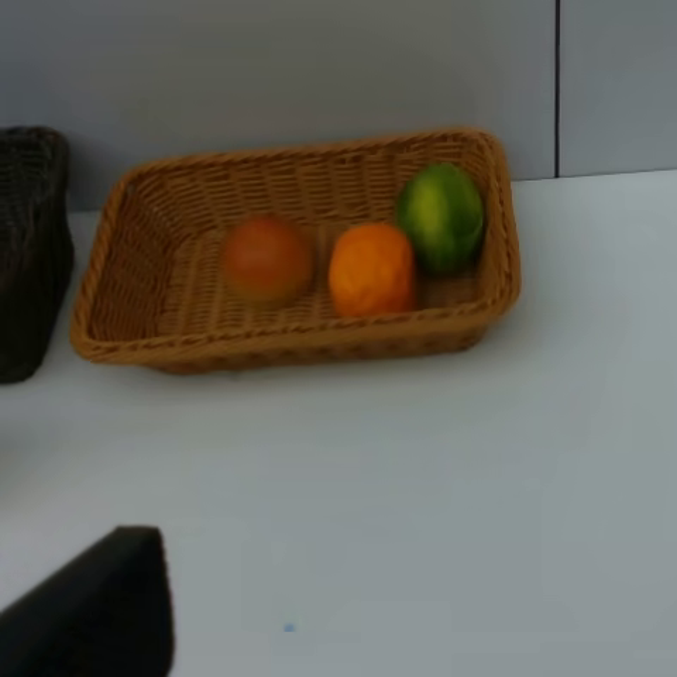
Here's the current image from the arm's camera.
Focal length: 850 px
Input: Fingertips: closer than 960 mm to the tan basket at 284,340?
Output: Yes
